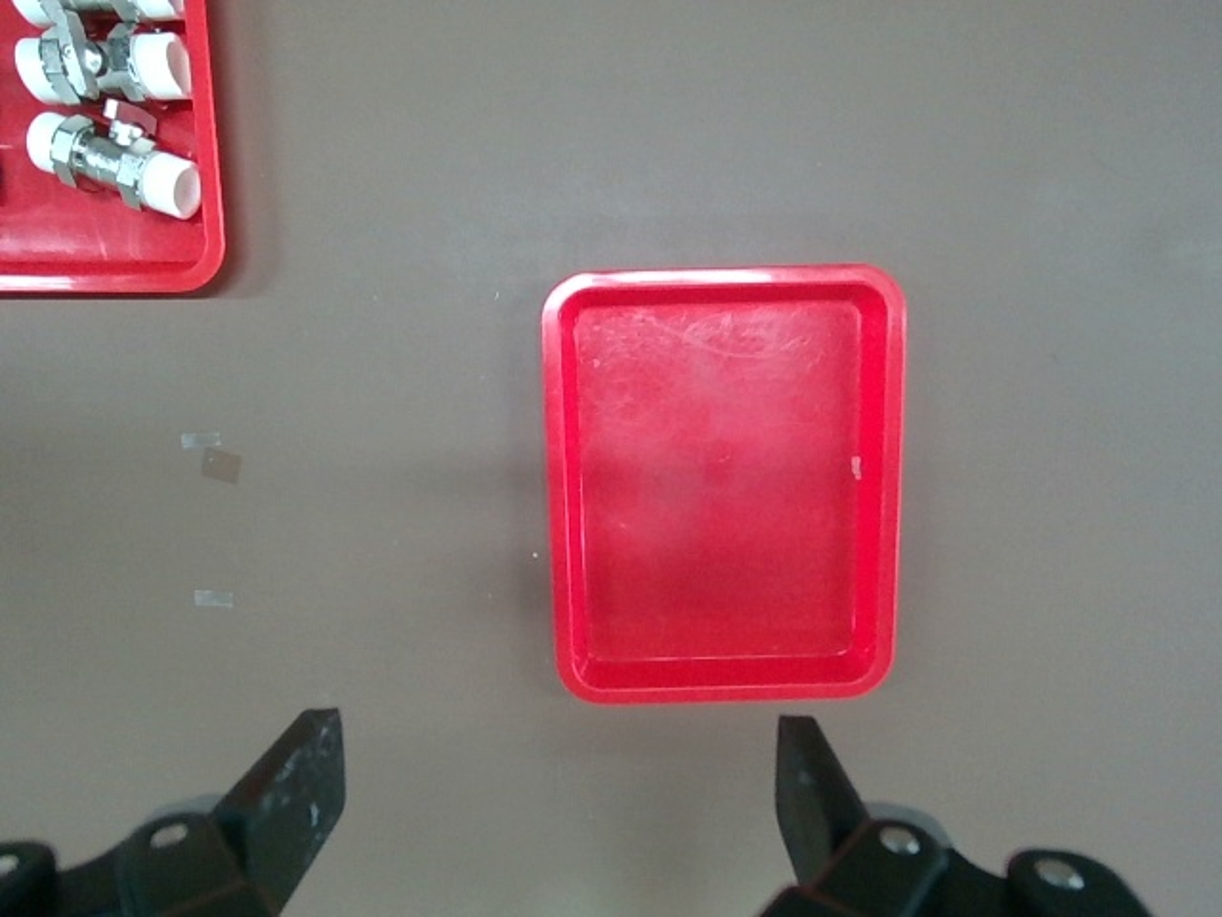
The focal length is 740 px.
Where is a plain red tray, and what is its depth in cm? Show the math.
Pixel: (728, 402)
Opposite edges: (722, 270), (733, 698)
Size in the image = √((733 − 722)² + (698 − 270)²) = 428 px
Actual size ≈ 32.6 cm
Depth = focal length × actual size / size in the image = 740 × 32.6 / 428 = 56.4 cm
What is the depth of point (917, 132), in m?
0.537
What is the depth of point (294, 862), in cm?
12.8
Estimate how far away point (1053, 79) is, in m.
0.530
